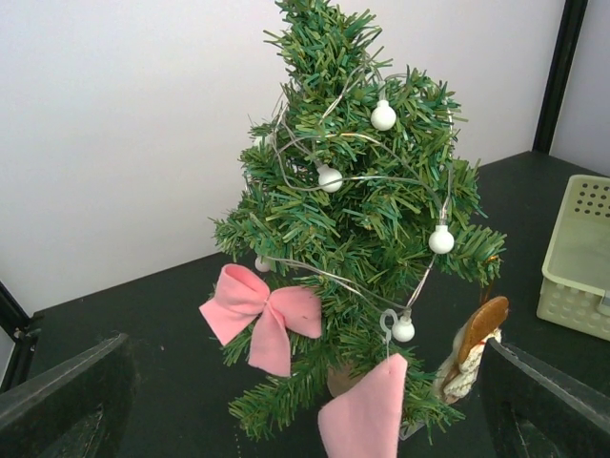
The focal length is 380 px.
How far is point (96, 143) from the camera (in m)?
0.575
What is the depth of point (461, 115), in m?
0.808
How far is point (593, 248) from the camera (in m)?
0.592
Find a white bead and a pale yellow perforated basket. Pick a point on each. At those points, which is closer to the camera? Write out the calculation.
White bead: at (384, 116), depth ≈ 23.0 cm
Pale yellow perforated basket: at (575, 293), depth ≈ 43.5 cm
Depths: 23.0 < 43.5
Closer: white bead
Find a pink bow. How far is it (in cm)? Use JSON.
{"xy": [242, 296], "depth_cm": 31.0}
